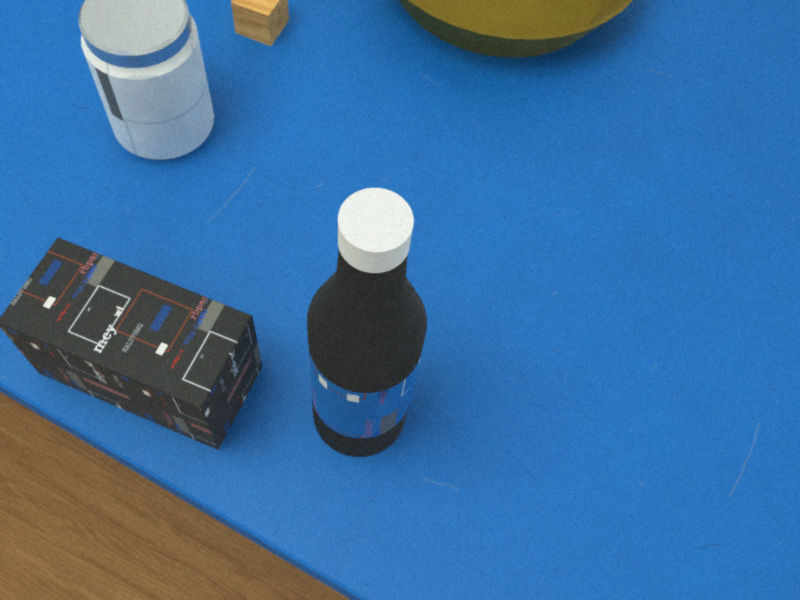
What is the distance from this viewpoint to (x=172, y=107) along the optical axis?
559mm

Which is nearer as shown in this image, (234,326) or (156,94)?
(234,326)

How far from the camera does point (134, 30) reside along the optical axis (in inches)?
20.43

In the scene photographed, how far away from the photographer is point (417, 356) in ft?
1.35

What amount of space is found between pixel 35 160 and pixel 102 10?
0.14 m

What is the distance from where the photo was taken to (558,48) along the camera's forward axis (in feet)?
2.23

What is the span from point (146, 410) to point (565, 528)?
0.873ft

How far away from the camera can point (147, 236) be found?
1.900 feet

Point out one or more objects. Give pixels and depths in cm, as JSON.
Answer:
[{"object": "bottle", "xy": [366, 328], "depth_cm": 37.3}, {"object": "cube", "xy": [260, 19], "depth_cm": 64.5}]

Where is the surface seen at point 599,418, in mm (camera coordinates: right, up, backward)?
(131, -78, -542)

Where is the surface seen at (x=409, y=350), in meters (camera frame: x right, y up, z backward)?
(0.005, -0.024, -0.396)

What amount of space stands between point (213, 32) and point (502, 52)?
0.23 m

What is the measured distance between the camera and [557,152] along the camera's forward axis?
2.097 feet

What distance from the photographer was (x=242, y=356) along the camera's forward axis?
485mm

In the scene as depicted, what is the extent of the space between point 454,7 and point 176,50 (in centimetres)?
26.8

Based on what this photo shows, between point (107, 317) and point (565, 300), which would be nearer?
point (107, 317)

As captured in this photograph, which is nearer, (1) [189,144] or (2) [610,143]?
(1) [189,144]

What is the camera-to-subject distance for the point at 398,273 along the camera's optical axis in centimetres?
34.6
